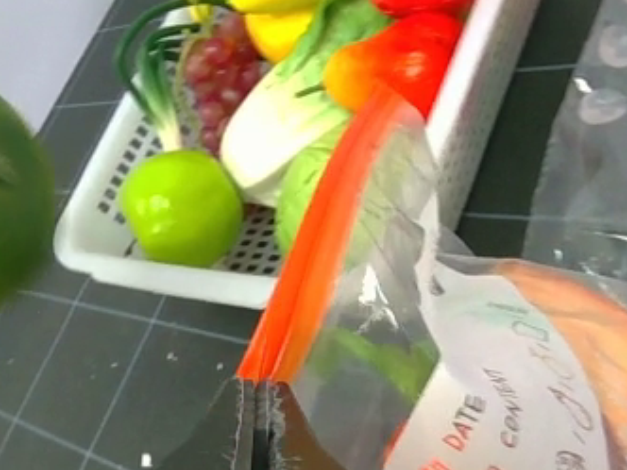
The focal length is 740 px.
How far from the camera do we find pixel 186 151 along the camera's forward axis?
0.472 m

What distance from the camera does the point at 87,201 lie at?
0.496 m

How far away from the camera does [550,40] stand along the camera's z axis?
0.490 metres

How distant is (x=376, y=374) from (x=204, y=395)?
34.4cm

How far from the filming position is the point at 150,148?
527 millimetres

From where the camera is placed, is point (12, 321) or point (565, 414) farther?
point (12, 321)

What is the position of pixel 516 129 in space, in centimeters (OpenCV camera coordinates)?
(12.3, -6.3, 46.6)

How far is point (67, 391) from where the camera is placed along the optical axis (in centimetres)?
56.0

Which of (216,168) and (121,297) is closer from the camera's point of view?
(216,168)

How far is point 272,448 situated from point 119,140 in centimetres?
44.2

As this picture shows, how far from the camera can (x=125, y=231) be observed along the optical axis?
503 mm

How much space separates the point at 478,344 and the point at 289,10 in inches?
14.07

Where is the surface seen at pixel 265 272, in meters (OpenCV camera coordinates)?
(-0.032, 0.025, 0.478)

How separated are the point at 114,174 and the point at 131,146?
2.7 centimetres

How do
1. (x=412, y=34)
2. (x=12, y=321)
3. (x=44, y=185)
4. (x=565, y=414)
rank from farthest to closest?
(x=12, y=321) > (x=412, y=34) > (x=44, y=185) > (x=565, y=414)

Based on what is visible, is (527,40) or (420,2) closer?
(420,2)

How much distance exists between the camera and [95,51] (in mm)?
844

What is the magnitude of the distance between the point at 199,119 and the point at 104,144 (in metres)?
0.068

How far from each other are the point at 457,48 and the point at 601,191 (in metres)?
0.108

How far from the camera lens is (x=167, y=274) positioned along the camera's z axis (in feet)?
1.317

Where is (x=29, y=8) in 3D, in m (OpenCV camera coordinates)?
(-0.326, -0.259, 0.855)

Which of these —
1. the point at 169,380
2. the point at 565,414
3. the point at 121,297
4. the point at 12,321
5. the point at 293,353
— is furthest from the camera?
the point at 12,321

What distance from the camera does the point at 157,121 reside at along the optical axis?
51.9 centimetres
